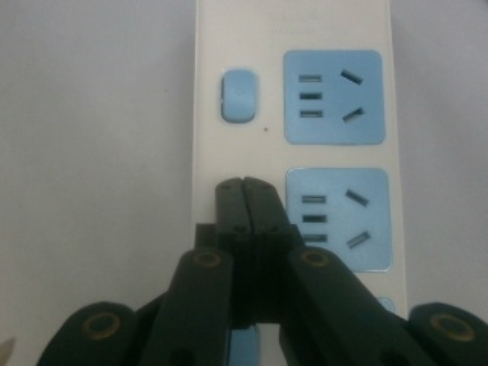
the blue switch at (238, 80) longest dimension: 2 cm
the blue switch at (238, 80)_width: 1 cm
